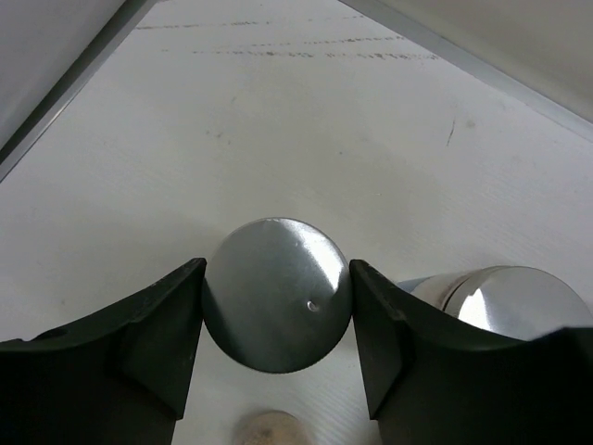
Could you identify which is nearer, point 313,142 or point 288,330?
point 288,330

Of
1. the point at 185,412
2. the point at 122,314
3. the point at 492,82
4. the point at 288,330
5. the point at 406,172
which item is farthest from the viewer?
the point at 492,82

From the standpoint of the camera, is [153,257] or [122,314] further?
[153,257]

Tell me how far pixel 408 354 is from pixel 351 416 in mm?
221

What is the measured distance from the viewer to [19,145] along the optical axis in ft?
0.978

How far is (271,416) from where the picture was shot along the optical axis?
261 millimetres

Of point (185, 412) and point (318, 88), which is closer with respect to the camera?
point (185, 412)

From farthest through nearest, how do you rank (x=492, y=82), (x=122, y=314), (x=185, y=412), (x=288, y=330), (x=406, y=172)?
(x=492, y=82) > (x=406, y=172) > (x=185, y=412) > (x=288, y=330) > (x=122, y=314)

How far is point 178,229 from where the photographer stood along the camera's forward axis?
11.30 inches

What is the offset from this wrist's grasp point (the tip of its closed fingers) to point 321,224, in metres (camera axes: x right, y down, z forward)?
(0.030, -0.019, 0.143)

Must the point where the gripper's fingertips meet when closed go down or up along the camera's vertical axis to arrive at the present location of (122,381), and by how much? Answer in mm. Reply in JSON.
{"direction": "down", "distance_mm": 17}

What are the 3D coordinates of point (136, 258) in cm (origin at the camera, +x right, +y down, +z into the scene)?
(-12.0, 2.4, 28.1)

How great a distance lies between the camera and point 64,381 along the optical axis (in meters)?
0.058

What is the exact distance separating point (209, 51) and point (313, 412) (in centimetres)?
31.1

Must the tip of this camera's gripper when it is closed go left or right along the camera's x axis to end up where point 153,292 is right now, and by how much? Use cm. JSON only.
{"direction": "left", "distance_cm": 3.5}

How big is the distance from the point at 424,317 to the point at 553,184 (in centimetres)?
30.2

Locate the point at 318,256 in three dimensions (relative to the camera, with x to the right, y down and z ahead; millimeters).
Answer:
(10, 10, 130)

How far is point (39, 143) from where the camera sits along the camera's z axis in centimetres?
29.8

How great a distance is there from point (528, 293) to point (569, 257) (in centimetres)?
21.2

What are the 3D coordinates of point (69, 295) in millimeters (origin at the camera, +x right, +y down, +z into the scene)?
(-168, 52, 274)

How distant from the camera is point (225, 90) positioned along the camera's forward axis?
0.313 meters

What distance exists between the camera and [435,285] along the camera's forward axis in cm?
16.8

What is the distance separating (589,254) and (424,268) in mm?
141

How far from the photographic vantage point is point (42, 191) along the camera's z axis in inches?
11.38

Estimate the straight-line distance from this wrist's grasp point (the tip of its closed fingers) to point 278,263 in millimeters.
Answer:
22

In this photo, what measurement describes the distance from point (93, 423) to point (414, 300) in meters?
0.079

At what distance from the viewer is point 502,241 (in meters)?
0.295
